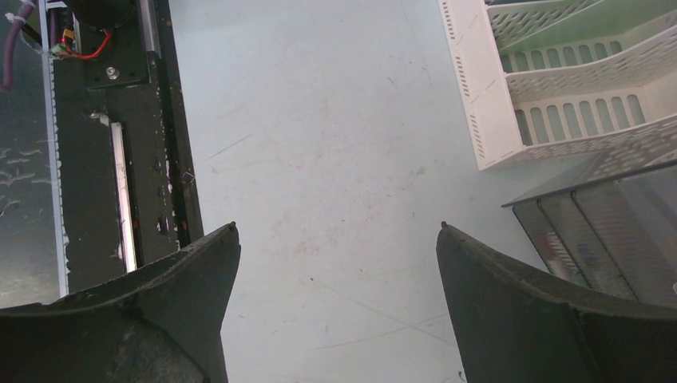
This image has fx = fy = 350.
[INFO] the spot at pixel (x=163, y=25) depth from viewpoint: 44 centimetres
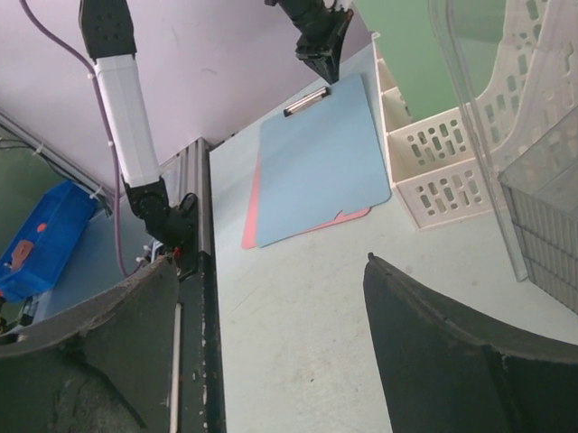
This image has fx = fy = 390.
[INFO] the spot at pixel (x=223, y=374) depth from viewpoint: 50 centimetres
